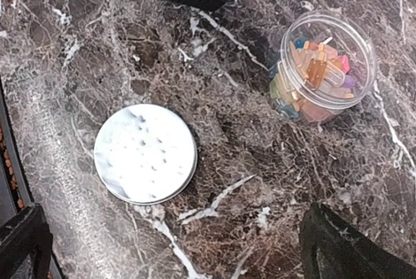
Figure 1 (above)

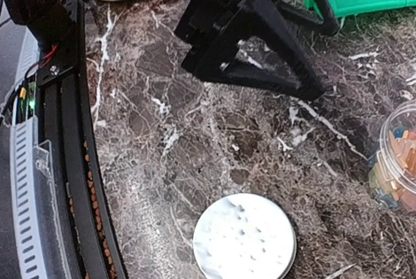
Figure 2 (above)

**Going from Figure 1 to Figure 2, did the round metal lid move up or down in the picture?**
Down.

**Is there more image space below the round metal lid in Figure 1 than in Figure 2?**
Yes.

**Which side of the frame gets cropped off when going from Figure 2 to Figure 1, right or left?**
Left.

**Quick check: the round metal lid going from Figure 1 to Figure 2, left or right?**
Right.

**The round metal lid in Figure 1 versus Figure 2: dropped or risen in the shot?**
Risen.

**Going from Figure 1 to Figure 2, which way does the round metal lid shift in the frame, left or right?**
Right.

